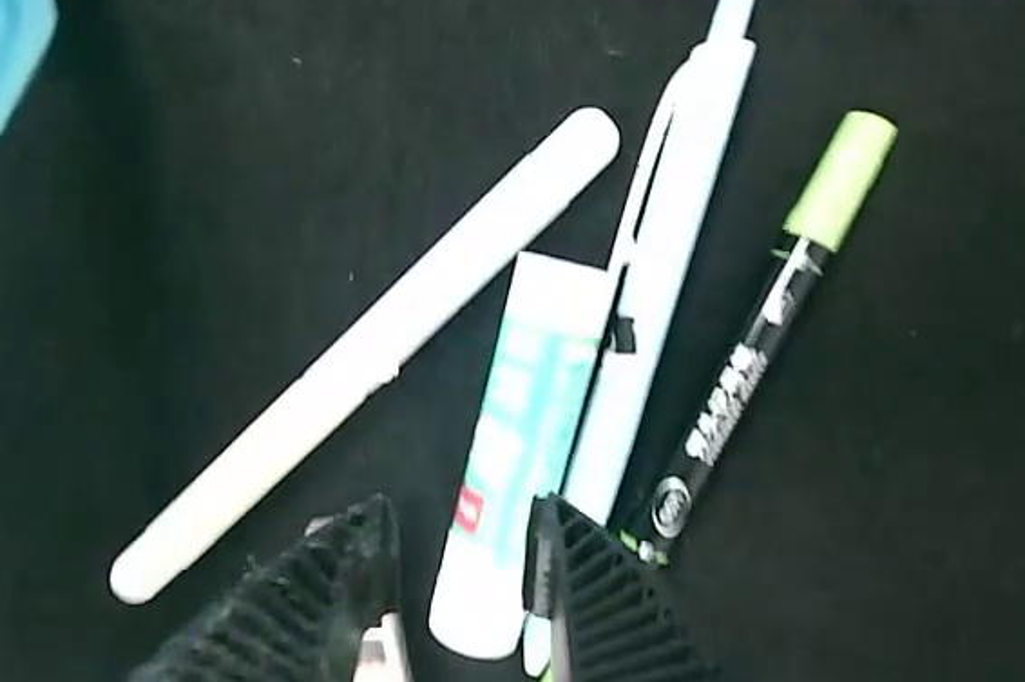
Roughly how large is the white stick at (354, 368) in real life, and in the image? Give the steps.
True size ≈ 14.6 cm
Edges: (120, 598), (609, 119)
Size in pixels = √((609 - 120)² + (598 - 119)²) = 685 px
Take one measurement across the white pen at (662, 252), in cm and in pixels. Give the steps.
True size ≈ 1.5 cm
Edges: (616, 238), (688, 261)
Size in pixels = √((688 - 616)² + (261 - 238)²) = 76 px
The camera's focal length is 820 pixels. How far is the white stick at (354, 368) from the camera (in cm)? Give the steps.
Distance = focal length · true size / size in pixels = 820 · 14.6 / 685 = 17.5 cm
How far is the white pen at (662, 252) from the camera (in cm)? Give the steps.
Distance = focal length · true size / size in pixels = 820 · 1.5 / 76 = 16.2 cm
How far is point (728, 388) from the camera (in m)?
0.17
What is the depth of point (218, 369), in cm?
17.8
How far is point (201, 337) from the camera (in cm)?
17.7
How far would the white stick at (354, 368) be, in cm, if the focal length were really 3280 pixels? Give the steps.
Distance = focal length · true size / size in pixels = 3280 · 14.6 / 685 = 69.9 cm
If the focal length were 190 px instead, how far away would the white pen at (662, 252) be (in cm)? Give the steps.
Distance = focal length · true size / size in pixels = 190 · 1.5 / 76 = 3.8 cm
